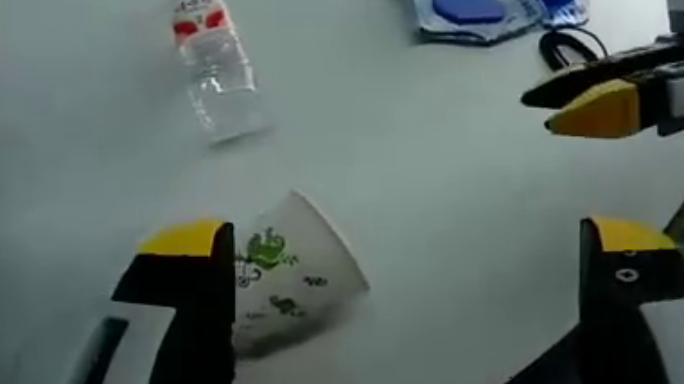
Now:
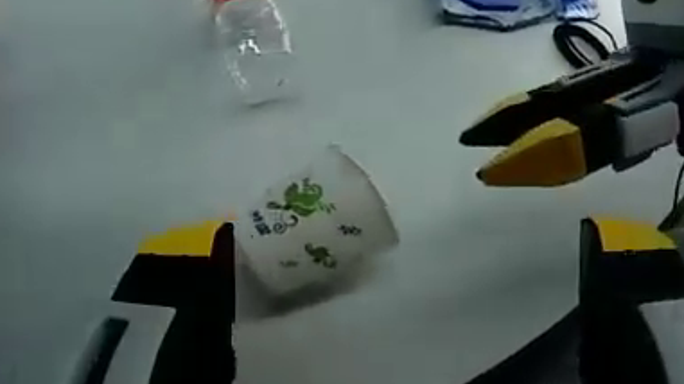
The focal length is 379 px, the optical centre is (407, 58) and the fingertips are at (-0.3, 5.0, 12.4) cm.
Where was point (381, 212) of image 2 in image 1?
[347, 261]
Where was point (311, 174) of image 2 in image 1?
[274, 225]
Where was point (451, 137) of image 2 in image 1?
[428, 162]
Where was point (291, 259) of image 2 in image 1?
[257, 311]
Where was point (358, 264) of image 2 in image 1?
[328, 312]
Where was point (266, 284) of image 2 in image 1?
[236, 334]
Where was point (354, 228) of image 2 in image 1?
[319, 279]
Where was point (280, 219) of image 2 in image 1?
[244, 273]
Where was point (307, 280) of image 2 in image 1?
[276, 330]
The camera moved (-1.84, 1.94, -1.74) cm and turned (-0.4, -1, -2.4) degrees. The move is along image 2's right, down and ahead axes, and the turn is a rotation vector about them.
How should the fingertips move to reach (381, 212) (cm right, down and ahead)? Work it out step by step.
Match in image 1: (347, 261)
Lens distortion: too large to triangulate
Depth ≈ 19.4 cm
Right of the camera ≈ -1.4 cm
Down from the camera ≈ 8.4 cm
Offset = (right, down, depth) - fingertips = (-1.4, 8.4, 19.4) - (-0.3, 5.0, 12.4) = (-1.1, 3.4, 7.0) cm
Is that point where the fingertips would close? no
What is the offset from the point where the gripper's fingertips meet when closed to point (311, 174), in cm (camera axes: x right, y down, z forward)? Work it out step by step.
Match in image 1: (274, 225)
Lens distortion: too large to triangulate
Depth ≈ 19.8 cm
Right of the camera ≈ -5.3 cm
Down from the camera ≈ 6.5 cm
Offset = (right, down, depth) - fingertips = (-5.3, 6.5, 19.8) - (-0.3, 5.0, 12.4) = (-5.0, 1.5, 7.4) cm
Is that point where the fingertips would close? no
